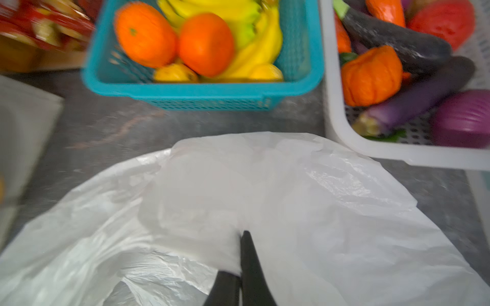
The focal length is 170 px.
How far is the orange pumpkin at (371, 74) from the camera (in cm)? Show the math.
Real size ≈ 7.0 cm
Endpoints: (366, 52), (378, 103)
Size in the image = √((378 - 366)² + (103 - 52)²) = 52 px
Depth = focal length · real size / size in the image = 170 · 7.0 / 52 = 22.9 cm
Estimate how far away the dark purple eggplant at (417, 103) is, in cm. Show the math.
Real size ≈ 3.7 cm
Endpoints: (408, 87), (423, 112)
Size in the image = √((423 - 408)² + (112 - 87)²) = 29 px
Depth = focal length · real size / size in the image = 170 · 3.7 / 29 = 21.7 cm
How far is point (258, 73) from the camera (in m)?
0.236
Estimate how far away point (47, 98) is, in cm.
29.1
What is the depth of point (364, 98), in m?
0.224
